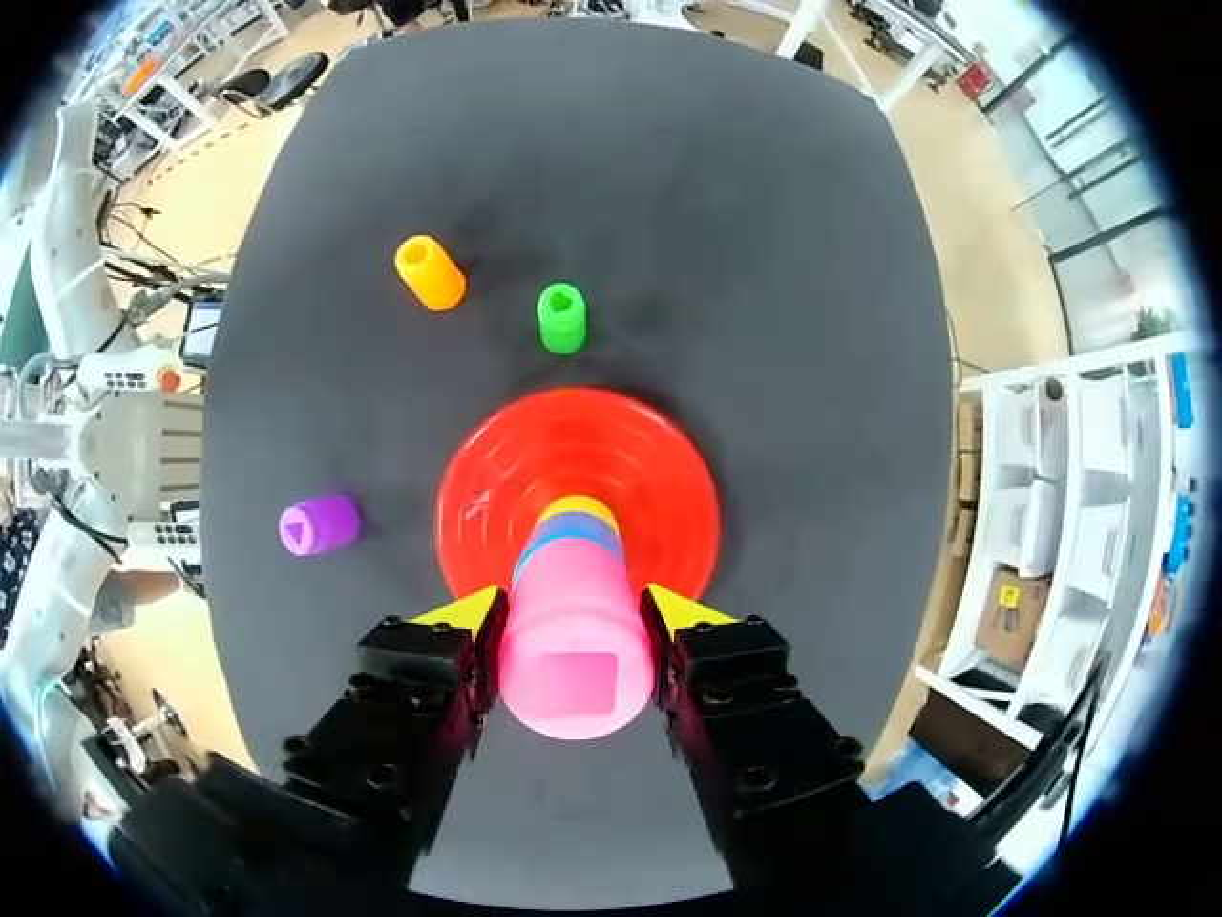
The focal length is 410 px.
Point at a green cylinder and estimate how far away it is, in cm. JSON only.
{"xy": [562, 304], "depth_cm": 20.3}
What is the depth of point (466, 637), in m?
0.073
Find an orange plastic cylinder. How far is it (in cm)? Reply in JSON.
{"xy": [426, 268], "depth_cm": 19.7}
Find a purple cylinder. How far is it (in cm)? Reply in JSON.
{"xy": [319, 524], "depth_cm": 20.1}
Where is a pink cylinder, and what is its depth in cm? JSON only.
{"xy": [575, 644], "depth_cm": 7.4}
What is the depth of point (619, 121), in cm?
25.2
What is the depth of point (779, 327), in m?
0.253
